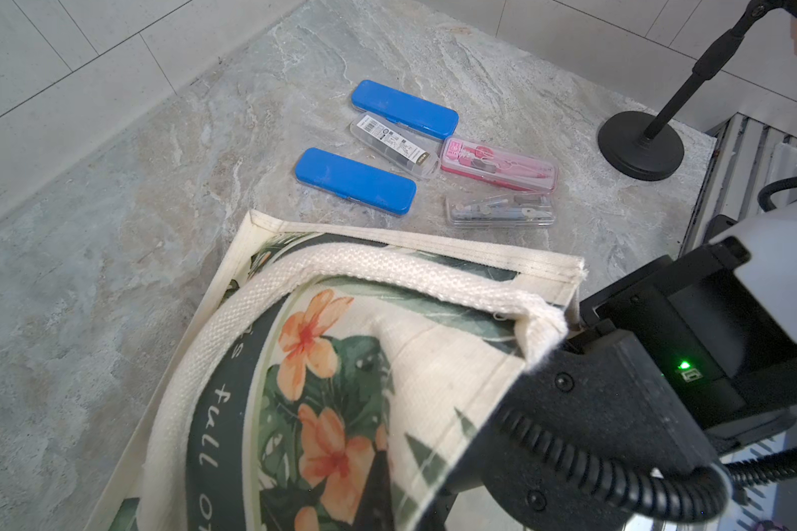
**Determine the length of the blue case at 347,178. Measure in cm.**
15.8cm

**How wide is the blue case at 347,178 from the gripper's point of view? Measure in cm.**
5.2cm

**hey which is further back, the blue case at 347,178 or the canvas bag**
The blue case

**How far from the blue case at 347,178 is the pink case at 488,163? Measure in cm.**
18.9cm

